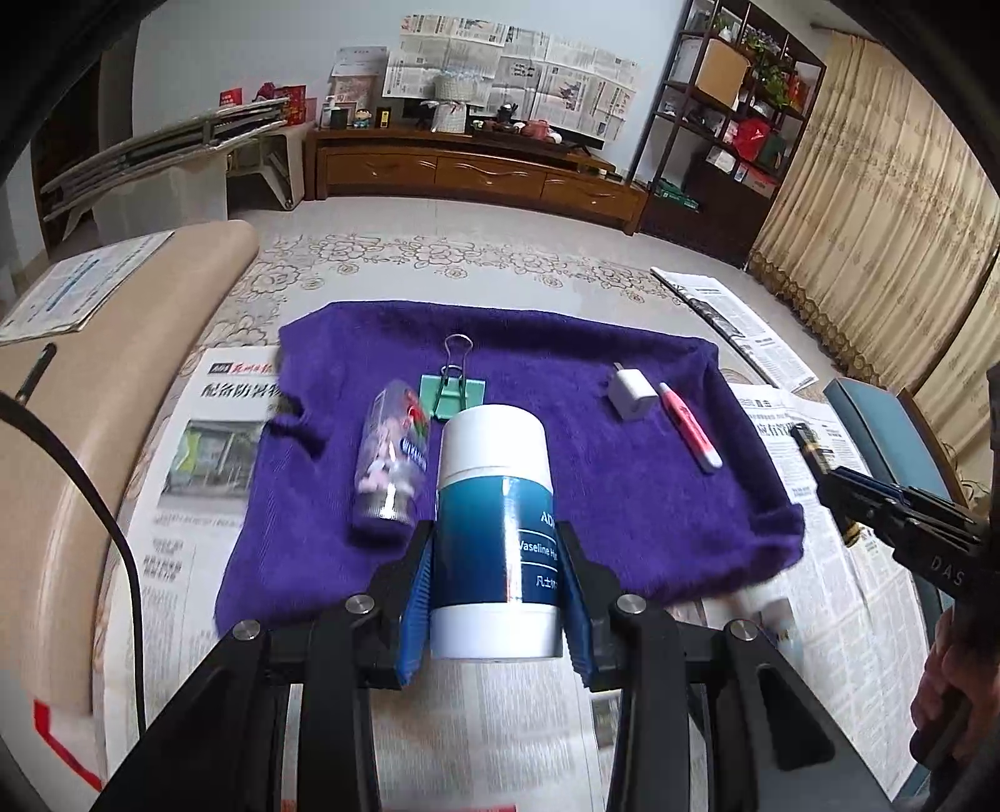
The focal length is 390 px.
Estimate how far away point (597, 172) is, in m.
1.726
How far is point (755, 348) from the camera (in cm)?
42.9
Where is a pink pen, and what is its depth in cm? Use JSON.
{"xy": [699, 443], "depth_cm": 26.3}
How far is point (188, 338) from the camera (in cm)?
24.2
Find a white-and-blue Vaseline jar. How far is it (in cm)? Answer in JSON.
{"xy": [494, 584], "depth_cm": 8.6}
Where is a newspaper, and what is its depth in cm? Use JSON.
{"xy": [706, 294], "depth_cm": 51.0}
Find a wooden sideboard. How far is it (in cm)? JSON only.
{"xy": [522, 173], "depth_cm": 162.0}
